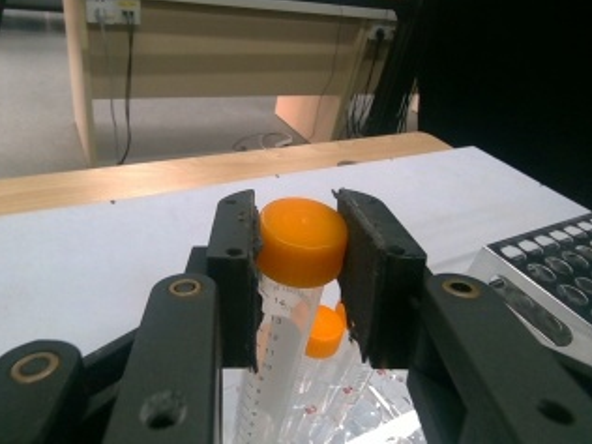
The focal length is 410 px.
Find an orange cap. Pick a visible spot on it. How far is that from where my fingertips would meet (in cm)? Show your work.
Where the fingertips would meet: pixel (291, 242), depth ≈ 11.2 cm
Orange cap: pixel (302, 227), depth ≈ 10.1 cm
Ahead = object depth − fingertip depth = 10.1 − 11.2 = -1.1 cm
Right of the fingertips ≈ 0.2 cm
Down from the fingertips ≈ -0.4 cm
Distance = √(ahead² + right² + down²) = √((-1.1)² + 0.2² + (-0.4)²) = 1.2 cm
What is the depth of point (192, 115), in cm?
230.6
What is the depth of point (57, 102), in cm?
223.0
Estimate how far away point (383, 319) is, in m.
0.08
